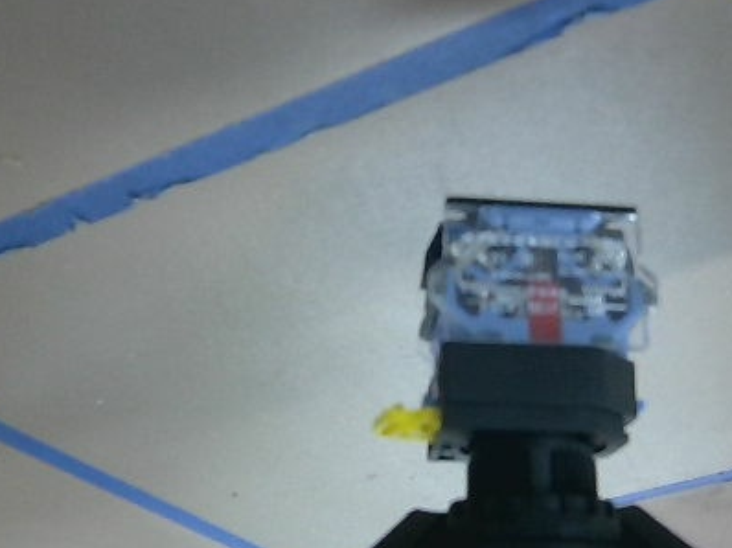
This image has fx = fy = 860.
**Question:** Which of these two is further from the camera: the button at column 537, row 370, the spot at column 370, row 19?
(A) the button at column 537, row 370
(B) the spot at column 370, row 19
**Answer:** (B)

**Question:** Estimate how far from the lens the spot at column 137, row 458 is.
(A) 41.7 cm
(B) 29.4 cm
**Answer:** (B)

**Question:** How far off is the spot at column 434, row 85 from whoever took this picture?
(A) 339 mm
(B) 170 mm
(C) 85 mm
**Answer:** (B)

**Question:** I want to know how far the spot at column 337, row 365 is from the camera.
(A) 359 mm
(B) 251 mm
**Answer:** (B)

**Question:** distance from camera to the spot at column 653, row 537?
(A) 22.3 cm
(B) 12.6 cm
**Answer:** (B)

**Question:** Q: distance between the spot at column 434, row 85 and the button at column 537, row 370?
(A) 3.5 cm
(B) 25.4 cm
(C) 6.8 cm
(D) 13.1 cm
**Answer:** (C)

